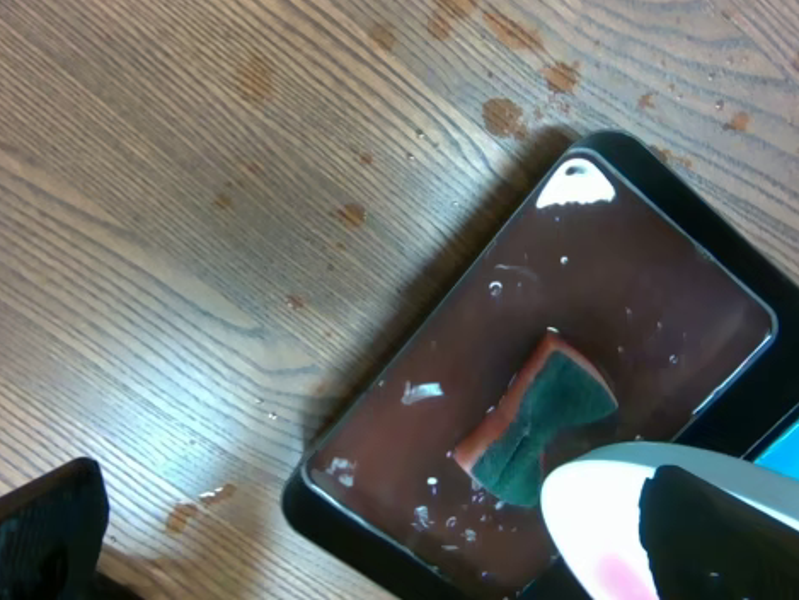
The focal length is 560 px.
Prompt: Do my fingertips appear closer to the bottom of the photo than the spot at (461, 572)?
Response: No.

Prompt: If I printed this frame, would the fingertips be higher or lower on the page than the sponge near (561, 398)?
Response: Lower.

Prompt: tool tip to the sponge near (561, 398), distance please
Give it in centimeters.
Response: About 23.6 cm.

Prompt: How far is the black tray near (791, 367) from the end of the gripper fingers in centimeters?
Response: About 31.2 cm.

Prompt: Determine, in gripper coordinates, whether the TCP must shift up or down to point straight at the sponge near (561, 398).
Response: Down.

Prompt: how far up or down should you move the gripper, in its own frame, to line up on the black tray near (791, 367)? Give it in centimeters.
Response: Down: 9.8 cm.

